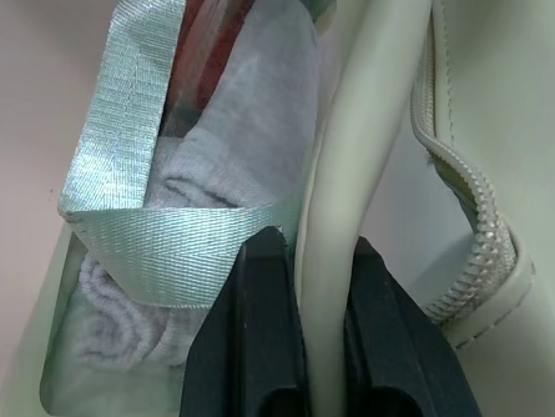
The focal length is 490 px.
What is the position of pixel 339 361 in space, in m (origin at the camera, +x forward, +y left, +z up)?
(0.070, -0.009, -0.021)

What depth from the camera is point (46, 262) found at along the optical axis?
17.3 centimetres

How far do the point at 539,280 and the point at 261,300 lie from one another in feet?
0.151

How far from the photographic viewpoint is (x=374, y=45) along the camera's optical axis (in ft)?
0.264

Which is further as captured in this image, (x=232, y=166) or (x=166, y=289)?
(x=232, y=166)

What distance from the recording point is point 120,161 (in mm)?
121

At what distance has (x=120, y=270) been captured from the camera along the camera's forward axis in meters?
0.113

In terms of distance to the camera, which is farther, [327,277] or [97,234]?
[97,234]

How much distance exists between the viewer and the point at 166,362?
5.05 inches

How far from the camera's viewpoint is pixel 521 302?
0.256 feet

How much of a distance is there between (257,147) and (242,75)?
26 millimetres

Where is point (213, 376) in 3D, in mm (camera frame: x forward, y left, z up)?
(63, 8, -21)

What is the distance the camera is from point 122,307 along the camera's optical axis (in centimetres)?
13.4

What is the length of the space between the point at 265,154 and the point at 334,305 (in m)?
0.088

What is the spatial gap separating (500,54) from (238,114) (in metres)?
0.076

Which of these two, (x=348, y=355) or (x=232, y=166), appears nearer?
(x=348, y=355)

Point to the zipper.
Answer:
(470,209)

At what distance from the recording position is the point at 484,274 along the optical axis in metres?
0.078
